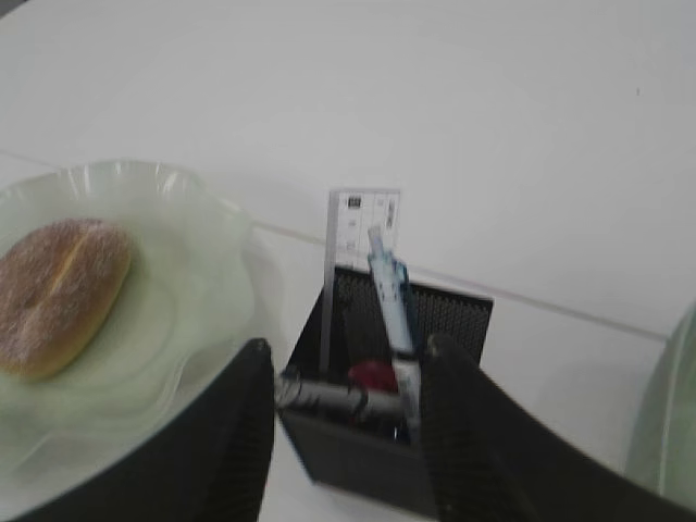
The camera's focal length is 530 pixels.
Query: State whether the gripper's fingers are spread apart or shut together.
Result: The gripper is open, with a clear gap between its two fingers.
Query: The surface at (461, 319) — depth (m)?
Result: 0.233 m
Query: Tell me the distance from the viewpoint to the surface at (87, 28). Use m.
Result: 0.638 m
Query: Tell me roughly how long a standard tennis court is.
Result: A standard tennis court is about 23.8 metres long.
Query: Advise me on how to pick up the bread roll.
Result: Grip gently to avoid squashing it.
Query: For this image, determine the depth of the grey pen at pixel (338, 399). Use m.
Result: 0.207 m
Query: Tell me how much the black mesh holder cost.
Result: I can't tell what the black mesh holder cost from a photo.
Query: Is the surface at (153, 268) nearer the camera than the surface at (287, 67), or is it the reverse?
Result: The surface at (153, 268)
